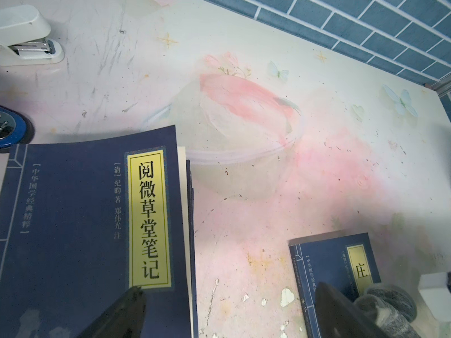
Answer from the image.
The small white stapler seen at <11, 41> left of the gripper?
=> Yes.
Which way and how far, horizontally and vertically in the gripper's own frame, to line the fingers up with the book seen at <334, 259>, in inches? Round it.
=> 5 inches right / 4 inches down.
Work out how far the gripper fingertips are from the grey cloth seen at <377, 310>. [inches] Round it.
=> Around 8 inches.
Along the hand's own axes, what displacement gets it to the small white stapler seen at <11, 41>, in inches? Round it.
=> 8 inches left / 5 inches up / 6 inches forward.
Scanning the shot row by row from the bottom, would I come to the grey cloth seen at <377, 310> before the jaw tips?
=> Yes.
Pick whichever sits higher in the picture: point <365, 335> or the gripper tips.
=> The gripper tips.
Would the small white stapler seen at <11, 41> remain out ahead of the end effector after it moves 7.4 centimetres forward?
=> Yes.
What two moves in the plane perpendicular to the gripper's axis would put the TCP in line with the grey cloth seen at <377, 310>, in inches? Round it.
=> 6 inches right / 4 inches down.
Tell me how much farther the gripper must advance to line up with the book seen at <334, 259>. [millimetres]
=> Around 111 millimetres.
